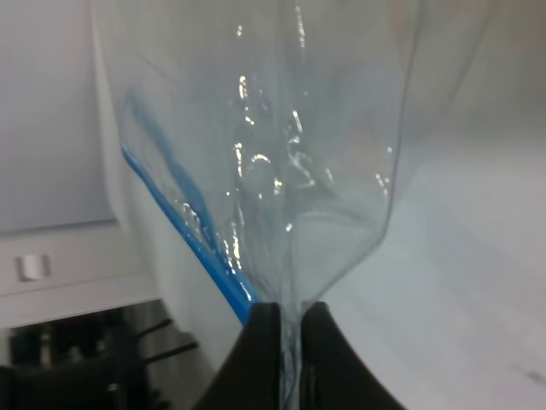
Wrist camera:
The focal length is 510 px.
From the viewpoint of this photo, the spot at pixel [465, 333] is 17cm away.
Going straight from the spot at pixel [441, 314] to the spot at pixel [62, 54] covers 64cm.
In camera coordinates, the spot at pixel [441, 314] has a depth of 18cm.
The spot at pixel [479, 61] is at a depth of 16cm.
From the spot at pixel [465, 333] to the spot at pixel [479, 61] it is 9cm.
As for the spot at pixel [14, 158] and the spot at pixel [413, 284], the farther away is the spot at pixel [14, 158].
Along the camera's viewing axis, the spot at pixel [478, 206] is 16cm out.
